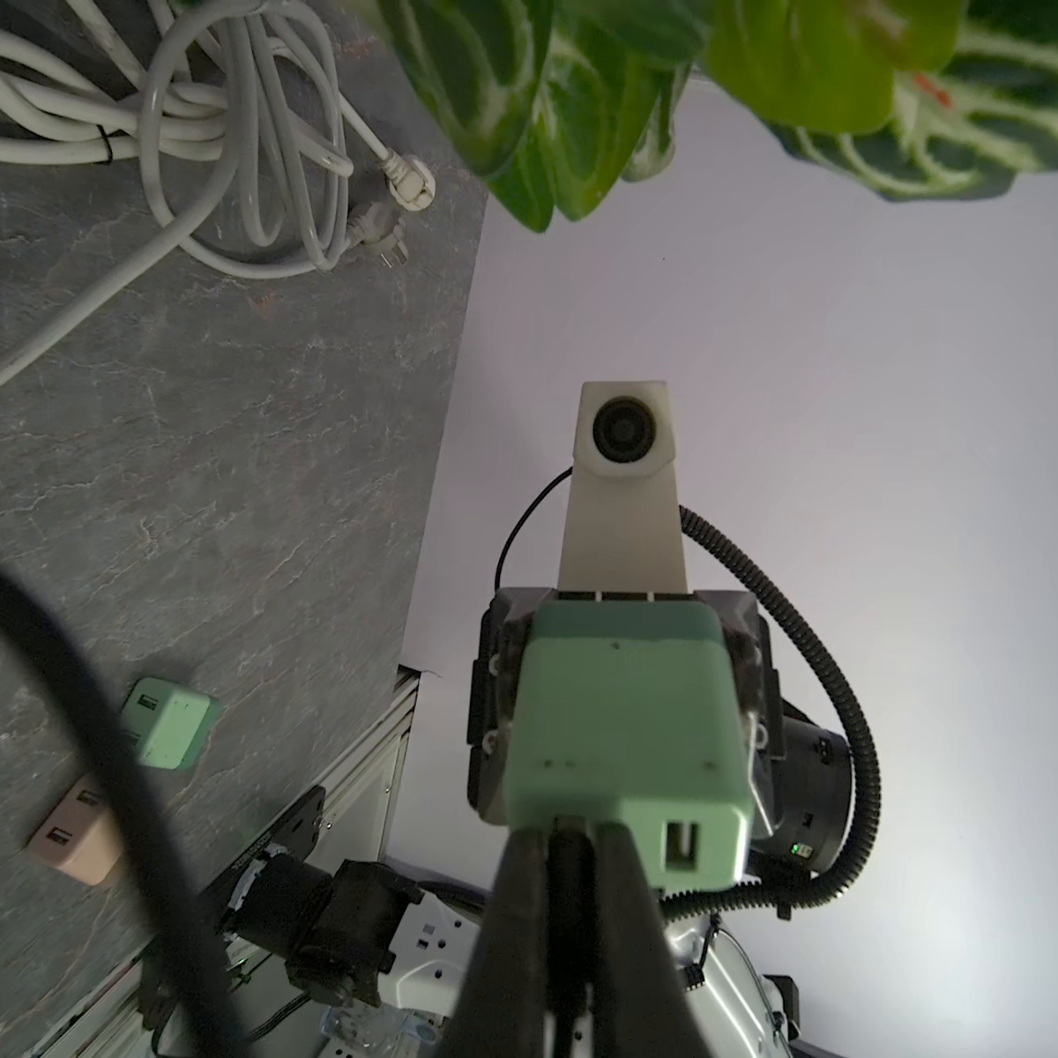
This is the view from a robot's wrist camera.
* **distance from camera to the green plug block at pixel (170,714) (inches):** 13
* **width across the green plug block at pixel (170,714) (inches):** 2
